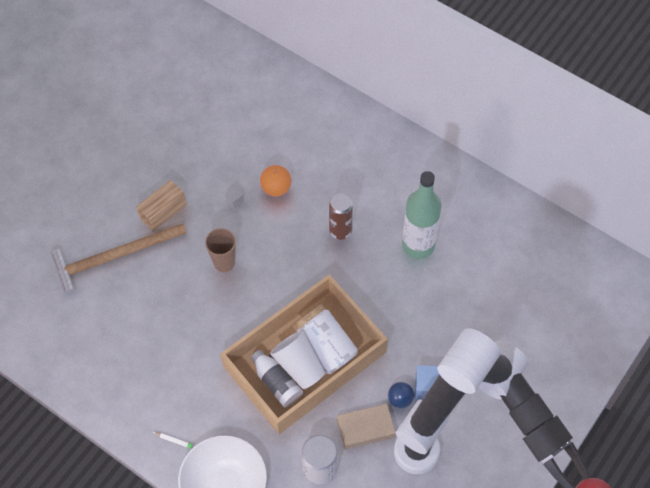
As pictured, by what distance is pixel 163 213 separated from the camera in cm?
266.2

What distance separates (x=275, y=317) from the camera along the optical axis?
2.498 meters

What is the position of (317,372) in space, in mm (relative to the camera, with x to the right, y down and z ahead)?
(-16, 268, 2412)

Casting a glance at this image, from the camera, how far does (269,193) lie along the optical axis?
2692 millimetres

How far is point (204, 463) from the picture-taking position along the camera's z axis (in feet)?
7.901

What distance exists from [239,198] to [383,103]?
1.460 ft

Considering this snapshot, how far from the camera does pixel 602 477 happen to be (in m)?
3.285

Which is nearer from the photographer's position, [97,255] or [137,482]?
[97,255]

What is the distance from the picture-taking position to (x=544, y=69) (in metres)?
2.347

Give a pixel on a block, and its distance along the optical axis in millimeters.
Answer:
(162,205), 2652 millimeters

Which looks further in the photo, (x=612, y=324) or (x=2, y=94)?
(x=2, y=94)

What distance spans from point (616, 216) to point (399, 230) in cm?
49.2

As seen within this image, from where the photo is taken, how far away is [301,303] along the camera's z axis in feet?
8.339

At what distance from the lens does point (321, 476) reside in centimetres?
234.5

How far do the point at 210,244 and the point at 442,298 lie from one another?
0.537 metres

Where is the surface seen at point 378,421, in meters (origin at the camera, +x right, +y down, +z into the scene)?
(0.112, 0.375, 2.433)

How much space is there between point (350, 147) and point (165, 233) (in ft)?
1.626

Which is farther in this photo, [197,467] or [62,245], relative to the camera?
[62,245]
